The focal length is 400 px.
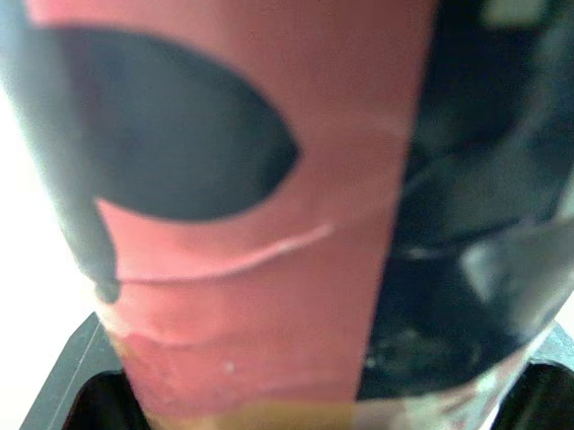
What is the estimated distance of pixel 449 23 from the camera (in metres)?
0.035

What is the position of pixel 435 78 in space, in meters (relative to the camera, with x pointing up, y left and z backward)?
(0.013, -0.014, -0.038)

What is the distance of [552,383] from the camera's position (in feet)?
0.202

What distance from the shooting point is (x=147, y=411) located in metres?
0.064

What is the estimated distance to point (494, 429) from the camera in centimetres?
6.9

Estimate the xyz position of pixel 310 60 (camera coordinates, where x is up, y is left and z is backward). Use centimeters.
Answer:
(1.4, -0.2, -3.7)

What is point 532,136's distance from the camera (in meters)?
0.042

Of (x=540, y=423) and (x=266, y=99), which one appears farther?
(x=540, y=423)

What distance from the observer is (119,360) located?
6.2cm

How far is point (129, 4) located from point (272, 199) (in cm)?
2.3

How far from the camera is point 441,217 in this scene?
45mm

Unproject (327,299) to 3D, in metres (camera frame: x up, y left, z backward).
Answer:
(-0.010, -0.005, -0.049)

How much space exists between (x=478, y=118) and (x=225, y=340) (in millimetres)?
40

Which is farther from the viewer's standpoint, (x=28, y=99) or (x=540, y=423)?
(x=540, y=423)

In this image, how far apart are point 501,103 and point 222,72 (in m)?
0.028

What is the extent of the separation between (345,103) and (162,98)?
0.71 inches

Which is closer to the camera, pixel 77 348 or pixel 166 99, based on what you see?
pixel 166 99

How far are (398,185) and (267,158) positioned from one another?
1.4 cm

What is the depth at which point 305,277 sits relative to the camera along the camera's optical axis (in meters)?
0.047

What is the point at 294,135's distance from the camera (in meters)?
0.040

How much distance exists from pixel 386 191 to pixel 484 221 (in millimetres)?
13
